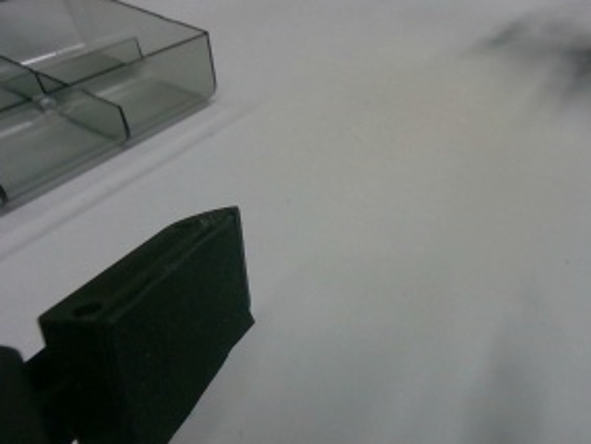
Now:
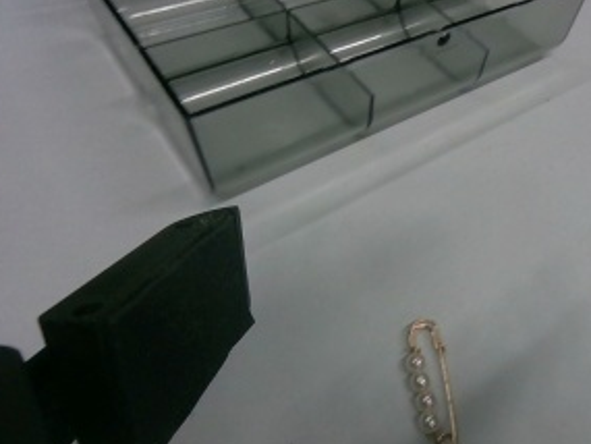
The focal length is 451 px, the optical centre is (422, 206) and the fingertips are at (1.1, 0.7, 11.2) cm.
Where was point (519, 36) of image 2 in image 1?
[177, 89]
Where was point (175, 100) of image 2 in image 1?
out of view
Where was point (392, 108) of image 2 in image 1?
[44, 178]
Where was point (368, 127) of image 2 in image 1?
[7, 200]
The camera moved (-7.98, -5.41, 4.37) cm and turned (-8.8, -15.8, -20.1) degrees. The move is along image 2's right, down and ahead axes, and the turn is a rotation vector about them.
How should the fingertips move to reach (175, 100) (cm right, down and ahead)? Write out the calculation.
Match in image 1: out of view, so can't triangulate
Depth ≈ 11.9 cm
Right of the camera = (x − centre x) × depth ÷ focal length = (175 − 422) × 11.9 ÷ 451 = -6.5 cm
Down from the camera = (y − centre y) × depth ÷ focal length = (100 − 206) × 11.9 ÷ 451 = -2.8 cm
From the fingertips = (right, down, depth) − fingertips = (-6.5, -2.8, 11.9) − (1.1, 0.7, 11.2) = (-7.6, -3.5, 0.7) cm
Is that point where the fingertips would close? no
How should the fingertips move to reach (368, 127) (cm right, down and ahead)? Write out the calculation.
Match in image 1: (7, 200)
Lens distortion: small
Corrected for the turn = (7, 200) rotated by (8.8, 15.8, 20.1) degrees = (216, 35)
Shift in x = 216 − 368 = -152 px
Pixels from centre = 216 − 422 = -206 px
Depth = (focal length × move right − pixels from centre × move ahead) ÷ shift = (451 × (-7.98) − (-206) × 4.37) ÷ (-152) = (-3598.98 − (-900.22)) ÷ (-152) = -2698.76 ÷ (-152) = 17.8 cm
Right of the camera = (x − centre x) × depth ÷ focal length = (368 − 422) × 17.8 ÷ 451 = -2.1 cm
Down from the camera = (y − centre y) × depth ÷ focal length = (127 − 206) × 17.8 ÷ 451 = -3.1 cm
From the fingertips = (right, down, depth) − fingertips = (-2.1, -3.1, 17.8) − (1.1, 0.7, 11.2) = (-3.2, -3.8, 6.6) cm
Is that point where the fingertips would close? no
